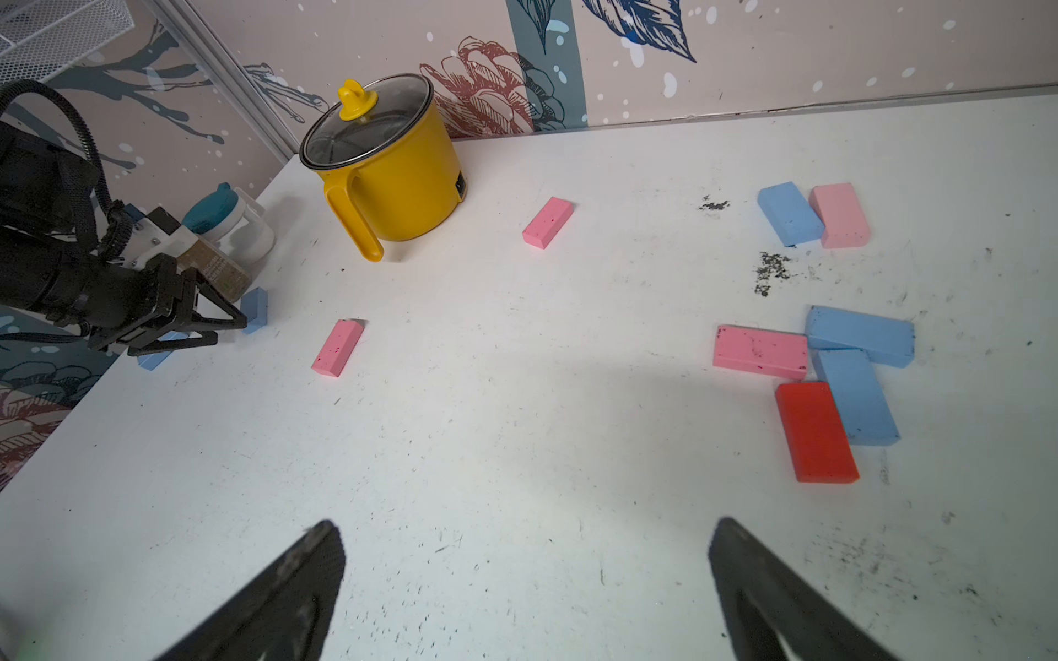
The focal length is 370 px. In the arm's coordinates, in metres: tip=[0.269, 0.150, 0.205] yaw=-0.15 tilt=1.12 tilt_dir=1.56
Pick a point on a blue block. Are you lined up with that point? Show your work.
Blue block: pixel (843, 368)
Spot straight below the gripper: (610, 590)
Error right in the image ≈ 0.179 m
Error up in the image ≈ 0.118 m
Image right, in the arm's axes = (cos(yaw), sin(yaw)) = (cos(-0.15), sin(-0.15)) = (0.989, -0.149)
Image up, in the arm's axes = (-sin(yaw), cos(yaw)) = (0.149, 0.989)
Move = error right · image right + error up · image up = 0.179 · (0.989, -0.149) + 0.118 · (0.149, 0.989) = (0.195, 0.090) m
Target = tip + move = (0.269, 0.150) + (0.195, 0.090) = (0.464, 0.240) m
Length of the move = √(0.195² + 0.090²) = 0.215 m
Lined up (within 0.02 m)? 0.215 ≥ 0.02, so no
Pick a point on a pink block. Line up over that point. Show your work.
Pink block: pixel (751, 350)
Spot straight below the gripper: (610, 590)
Error right in the image ≈ 0.127 m
Error up in the image ≈ 0.141 m
Image right, in the arm's axes = (cos(yaw), sin(yaw)) = (cos(-0.15), sin(-0.15)) = (0.989, -0.149)
Image up, in the arm's axes = (-sin(yaw), cos(yaw)) = (0.149, 0.989)
Move = error right · image right + error up · image up = 0.127 · (0.989, -0.149) + 0.141 · (0.149, 0.989) = (0.147, 0.121) m
Target = tip + move = (0.269, 0.150) + (0.147, 0.121) = (0.416, 0.271) m
Length of the move = √(0.147² + 0.121²) = 0.190 m
Lined up already (within 0.02 m)? 0.190 ≥ 0.02, so no
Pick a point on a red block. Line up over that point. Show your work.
Red block: pixel (817, 439)
Spot straight below the gripper: (610, 590)
Error right in the image ≈ 0.146 m
Error up in the image ≈ 0.075 m
Image right, in the arm's axes = (cos(yaw), sin(yaw)) = (cos(-0.15), sin(-0.15)) = (0.989, -0.149)
Image up, in the arm's axes = (-sin(yaw), cos(yaw)) = (0.149, 0.989)
Move = error right · image right + error up · image up = 0.146 · (0.989, -0.149) + 0.075 · (0.149, 0.989) = (0.156, 0.052) m
Target = tip + move = (0.269, 0.150) + (0.156, 0.052) = (0.425, 0.202) m
Length of the move = √(0.156² + 0.052²) = 0.164 m
Lined up already (within 0.02 m)? 0.164 ≥ 0.02, so no
